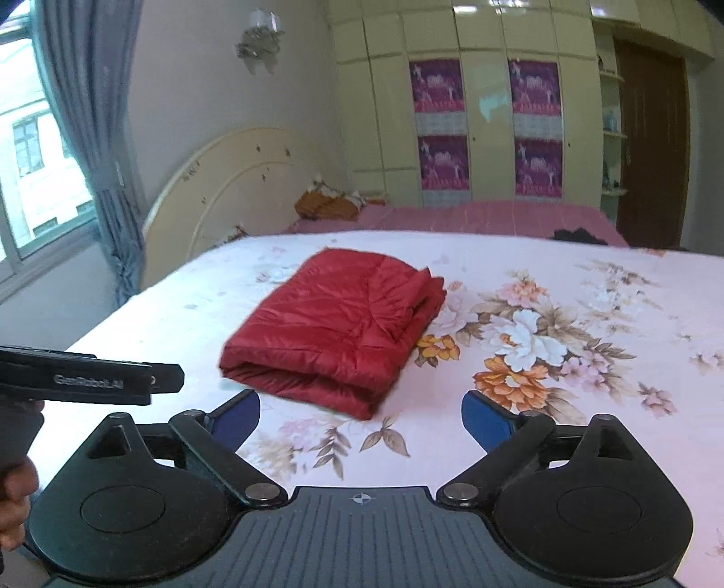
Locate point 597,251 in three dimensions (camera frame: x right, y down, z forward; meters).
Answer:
(0.499, -0.138, 0.609)

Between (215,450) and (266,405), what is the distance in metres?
0.251

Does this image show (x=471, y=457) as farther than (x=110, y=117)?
No

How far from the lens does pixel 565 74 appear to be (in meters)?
1.638

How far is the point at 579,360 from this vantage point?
13.05 inches

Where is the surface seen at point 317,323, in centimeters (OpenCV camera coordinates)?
(-4.8, 0.8, 32.9)

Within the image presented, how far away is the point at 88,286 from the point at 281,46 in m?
1.638

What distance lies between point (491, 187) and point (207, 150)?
192.0 cm

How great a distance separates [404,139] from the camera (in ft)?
7.342

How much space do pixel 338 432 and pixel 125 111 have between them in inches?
46.42

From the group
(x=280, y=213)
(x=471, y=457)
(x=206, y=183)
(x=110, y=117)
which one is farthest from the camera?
(x=280, y=213)

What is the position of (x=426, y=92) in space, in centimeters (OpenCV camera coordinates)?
(41.6, -155.9, 201.2)

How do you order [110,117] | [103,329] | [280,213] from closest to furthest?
[103,329]
[110,117]
[280,213]

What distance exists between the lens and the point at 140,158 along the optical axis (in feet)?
3.039

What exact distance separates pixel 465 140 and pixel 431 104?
0.351 m

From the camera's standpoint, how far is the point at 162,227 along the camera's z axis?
1008 millimetres

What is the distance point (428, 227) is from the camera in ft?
5.304

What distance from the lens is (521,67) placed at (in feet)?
5.637

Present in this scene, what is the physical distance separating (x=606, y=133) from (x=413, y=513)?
296.4 cm

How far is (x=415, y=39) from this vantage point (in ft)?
5.899

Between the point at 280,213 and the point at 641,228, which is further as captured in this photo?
the point at 641,228

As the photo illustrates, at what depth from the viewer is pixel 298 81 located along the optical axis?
66.38 inches

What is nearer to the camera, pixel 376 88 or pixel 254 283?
pixel 254 283
